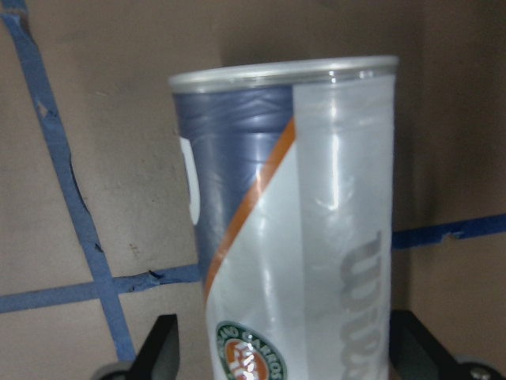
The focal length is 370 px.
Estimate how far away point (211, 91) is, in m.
0.11
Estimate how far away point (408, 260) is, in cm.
18.8
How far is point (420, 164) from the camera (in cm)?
17.4
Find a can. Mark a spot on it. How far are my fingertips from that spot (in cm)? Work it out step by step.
Where the fingertips would meet: pixel (282, 325), depth ≈ 16.0 cm
Can: pixel (287, 142), depth ≈ 10.5 cm
Forward = object depth - fingertip depth = 10.5 - 16.0 = -5.5 cm
Right of the fingertips ≈ -0.2 cm
Down from the fingertips ≈ -7.3 cm
Distance = sqrt(forward^2 + right^2 + down^2) = sqrt((-5.5)^2 + (-0.2)^2 + (-7.3)^2) = 9.1 cm
